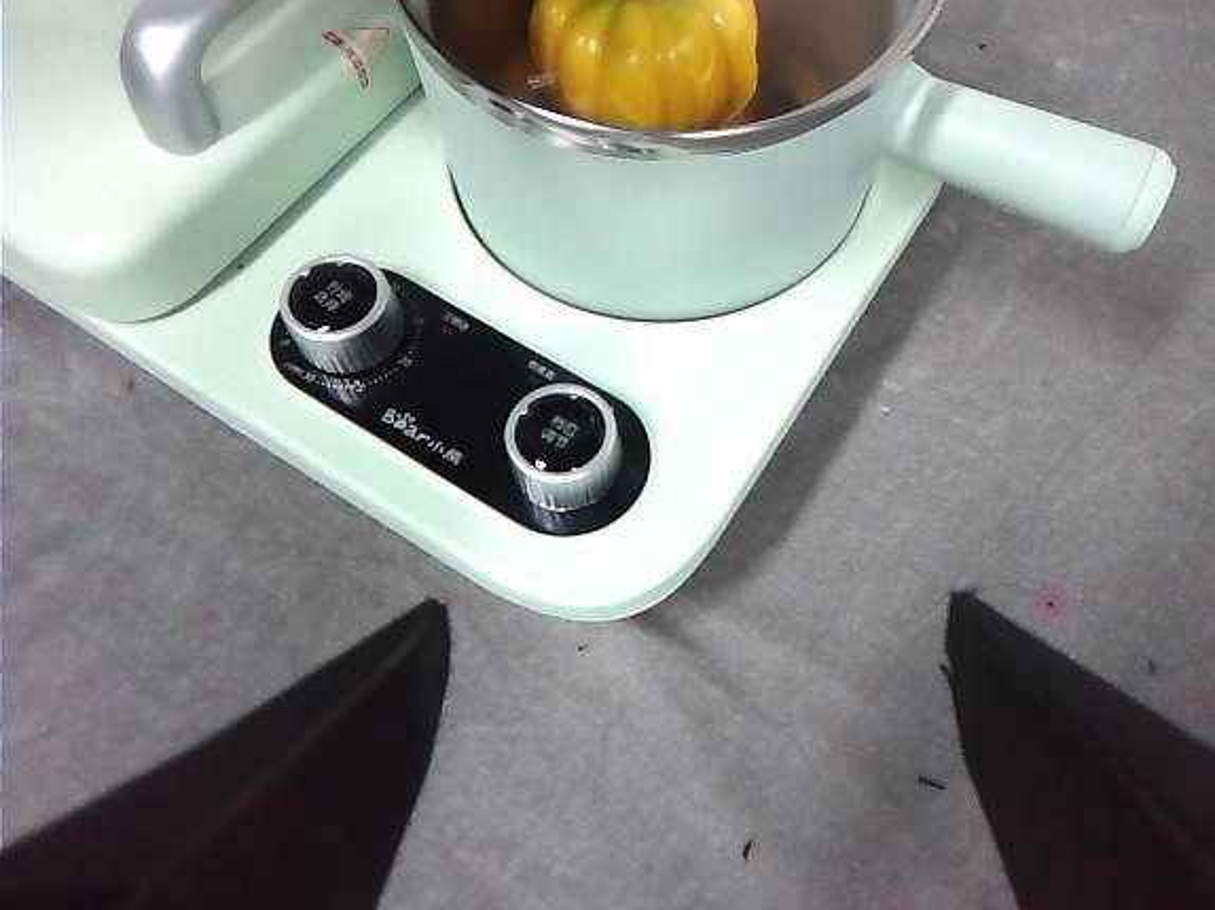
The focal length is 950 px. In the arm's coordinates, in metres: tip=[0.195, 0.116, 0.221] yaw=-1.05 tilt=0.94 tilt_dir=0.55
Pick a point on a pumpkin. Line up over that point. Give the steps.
Pumpkin: at (642, 24)
Going straight down, the gripper lands at: (711, 848)
Gap right in the image ≈ -0.022 m
Gap up in the image ≈ 0.229 m
Image right, in the arm's axes = (cos(yaw), sin(yaw)) = (cos(-1.05), sin(-1.05)) = (0.498, -0.867)
Image up, in the arm's axes = (-sin(yaw), cos(yaw)) = (0.867, 0.498)
Move = gap right * image right + gap up * image up = -0.022 * (0.498, -0.867) + 0.229 * (0.867, 0.498) = (0.188, 0.133) m
Goal = tip + move = (0.195, 0.116) + (0.188, 0.133) = (0.383, 0.249) m
Distance to move = sqrt(0.188^2 + 0.133^2) = 0.230 m
Lined up already (within 0.02 m)? 0.230 >= 0.02, so no
